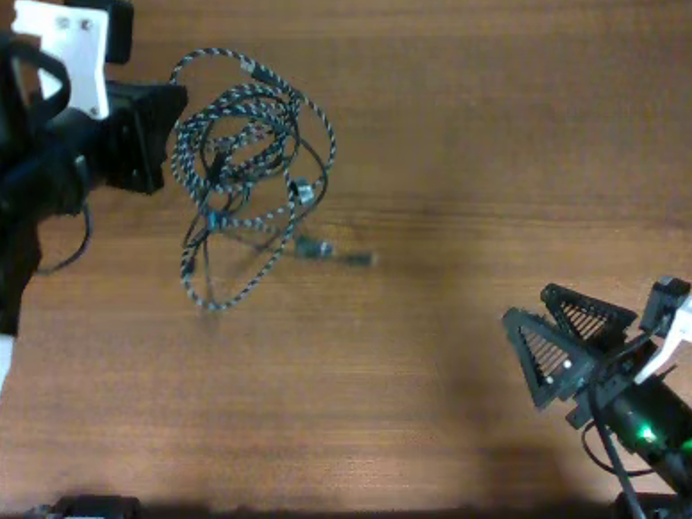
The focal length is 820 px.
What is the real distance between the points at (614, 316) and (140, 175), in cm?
43.1
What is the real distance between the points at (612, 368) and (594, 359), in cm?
2.5
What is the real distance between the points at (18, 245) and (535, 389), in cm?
41.0
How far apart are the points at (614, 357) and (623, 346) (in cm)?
3.0
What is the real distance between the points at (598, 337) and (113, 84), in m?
0.469
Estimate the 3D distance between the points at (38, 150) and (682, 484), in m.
0.534
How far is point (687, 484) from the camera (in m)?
0.626
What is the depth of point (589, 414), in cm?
63.8
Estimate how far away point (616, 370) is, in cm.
62.5
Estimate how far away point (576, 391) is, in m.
0.622
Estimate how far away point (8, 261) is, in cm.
42.9
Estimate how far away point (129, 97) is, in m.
0.538
